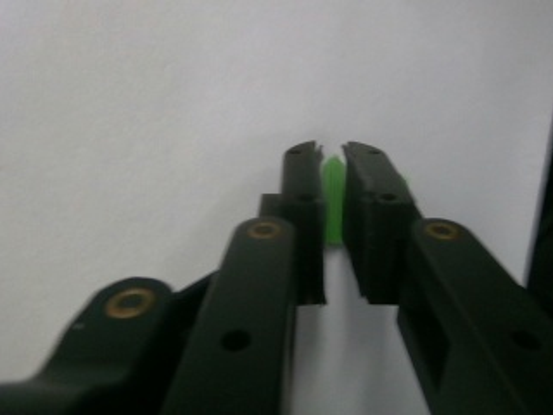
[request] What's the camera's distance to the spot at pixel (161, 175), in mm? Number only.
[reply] 110
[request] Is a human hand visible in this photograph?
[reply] No, there is no human hand visible in the photograph.
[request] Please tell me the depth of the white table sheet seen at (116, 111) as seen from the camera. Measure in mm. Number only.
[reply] 113
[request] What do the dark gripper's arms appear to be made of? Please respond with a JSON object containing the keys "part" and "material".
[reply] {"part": "gripper arms", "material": "rigid plastic or metal"}
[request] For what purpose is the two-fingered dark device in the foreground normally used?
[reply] Grasping and holding objects
